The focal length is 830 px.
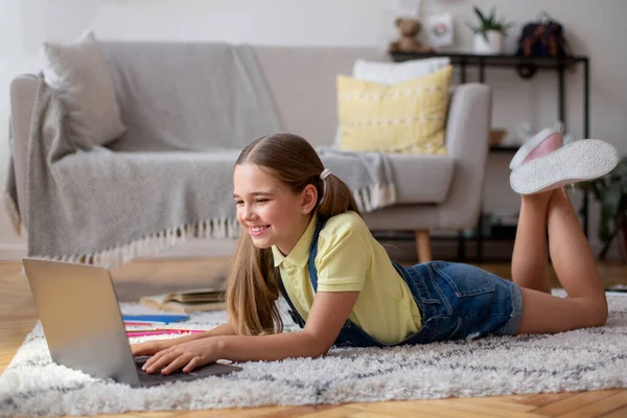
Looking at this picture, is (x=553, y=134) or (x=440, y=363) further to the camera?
(x=553, y=134)

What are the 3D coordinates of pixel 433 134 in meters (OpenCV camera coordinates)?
(0.43, -0.27, 2.99)

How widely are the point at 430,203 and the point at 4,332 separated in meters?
1.48

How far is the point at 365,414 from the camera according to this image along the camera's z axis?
3.40 feet

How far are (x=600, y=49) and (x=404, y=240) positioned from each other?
56.3 inches

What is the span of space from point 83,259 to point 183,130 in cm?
92

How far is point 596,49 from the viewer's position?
429 centimetres

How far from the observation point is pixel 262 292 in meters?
1.48

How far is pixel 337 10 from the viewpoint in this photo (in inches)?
162

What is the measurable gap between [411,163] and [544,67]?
1.82 m

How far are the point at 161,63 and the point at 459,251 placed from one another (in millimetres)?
1721

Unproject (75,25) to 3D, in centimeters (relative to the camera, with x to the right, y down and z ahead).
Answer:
(-111, -85, 387)

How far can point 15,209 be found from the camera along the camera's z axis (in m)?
2.58

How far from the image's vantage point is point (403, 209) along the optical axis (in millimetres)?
2781

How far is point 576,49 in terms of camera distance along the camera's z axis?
4.26 metres

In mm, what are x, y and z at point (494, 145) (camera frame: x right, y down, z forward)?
(862, -301, 3957)

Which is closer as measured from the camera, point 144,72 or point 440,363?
point 440,363

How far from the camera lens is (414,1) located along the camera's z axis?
4137 mm

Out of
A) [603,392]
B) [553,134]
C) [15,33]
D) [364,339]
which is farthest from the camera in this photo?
[15,33]

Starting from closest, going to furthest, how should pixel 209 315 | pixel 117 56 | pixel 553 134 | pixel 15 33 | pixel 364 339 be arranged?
1. pixel 364 339
2. pixel 553 134
3. pixel 209 315
4. pixel 117 56
5. pixel 15 33

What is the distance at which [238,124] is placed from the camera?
3303mm

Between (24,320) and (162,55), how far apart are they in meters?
1.54

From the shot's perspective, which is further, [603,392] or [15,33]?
[15,33]
